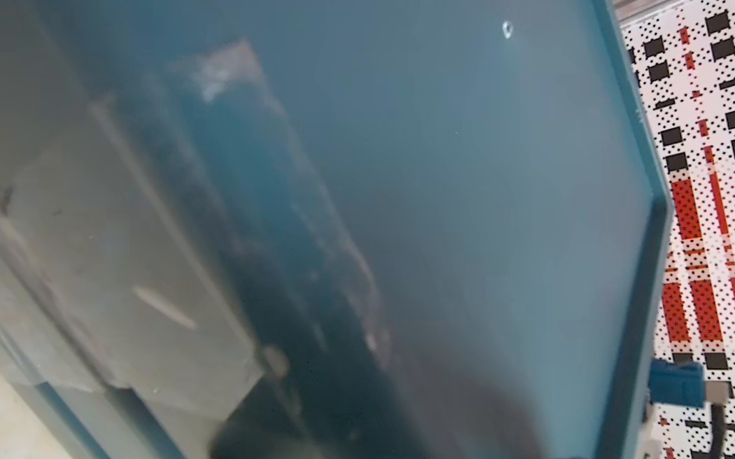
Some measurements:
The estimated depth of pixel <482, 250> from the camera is 3.7 inches.
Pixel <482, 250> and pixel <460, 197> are 0.5 inches apart.
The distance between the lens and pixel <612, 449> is 5.0 inches.
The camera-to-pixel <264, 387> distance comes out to 2.6 inches.
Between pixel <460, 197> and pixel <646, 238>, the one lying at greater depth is pixel <646, 238>.
